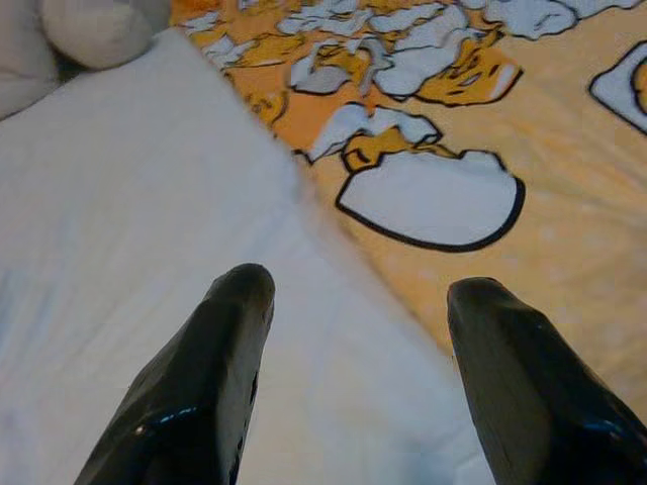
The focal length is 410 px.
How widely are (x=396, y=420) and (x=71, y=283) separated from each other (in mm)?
342

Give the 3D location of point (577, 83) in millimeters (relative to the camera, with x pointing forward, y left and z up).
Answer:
(401, -243, 155)

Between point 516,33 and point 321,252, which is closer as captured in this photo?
point 321,252

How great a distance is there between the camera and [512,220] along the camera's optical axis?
12.55 inches

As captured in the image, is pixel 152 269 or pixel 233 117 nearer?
pixel 152 269

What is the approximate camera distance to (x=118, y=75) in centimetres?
86.8

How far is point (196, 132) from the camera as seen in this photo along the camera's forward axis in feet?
1.896

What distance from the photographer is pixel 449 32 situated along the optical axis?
56.6cm

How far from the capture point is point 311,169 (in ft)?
1.428

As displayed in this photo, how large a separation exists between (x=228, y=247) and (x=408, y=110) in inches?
9.46

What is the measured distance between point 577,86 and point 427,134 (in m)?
0.150

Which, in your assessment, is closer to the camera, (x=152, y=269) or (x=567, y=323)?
(x=567, y=323)

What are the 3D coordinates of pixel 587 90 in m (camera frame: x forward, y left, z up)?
(0.389, -0.245, 0.143)

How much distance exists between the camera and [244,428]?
0.080 meters

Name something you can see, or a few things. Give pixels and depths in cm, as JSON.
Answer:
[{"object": "pale stuffed toy", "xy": [71, 34], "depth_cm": 88.8}, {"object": "white sheet", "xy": [122, 254], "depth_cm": 42.2}]

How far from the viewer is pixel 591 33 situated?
46.1 cm

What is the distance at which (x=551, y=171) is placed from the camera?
13.38 inches
